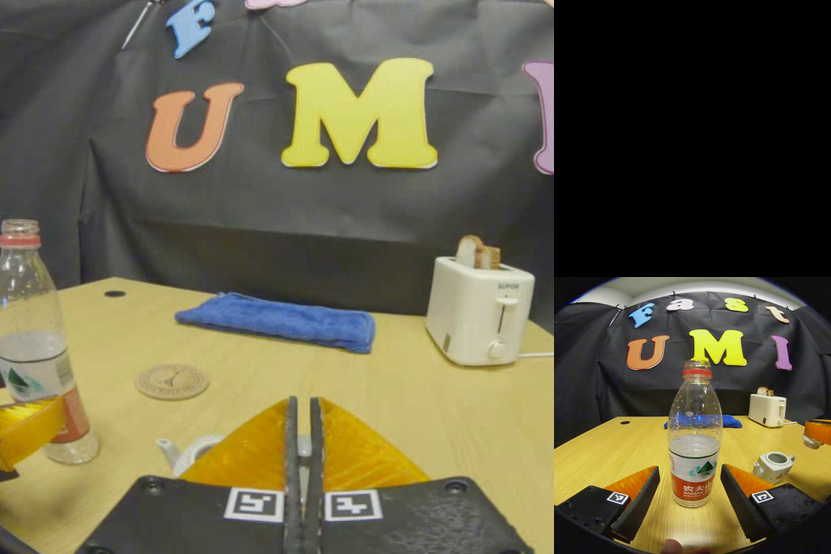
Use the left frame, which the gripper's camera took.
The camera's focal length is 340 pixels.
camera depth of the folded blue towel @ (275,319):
59.0 centimetres
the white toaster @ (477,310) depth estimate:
41.4 centimetres
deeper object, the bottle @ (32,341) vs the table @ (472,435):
the table
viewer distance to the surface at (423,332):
60.4 centimetres
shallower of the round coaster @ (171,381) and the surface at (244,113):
the round coaster @ (171,381)
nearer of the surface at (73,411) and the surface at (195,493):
the surface at (195,493)
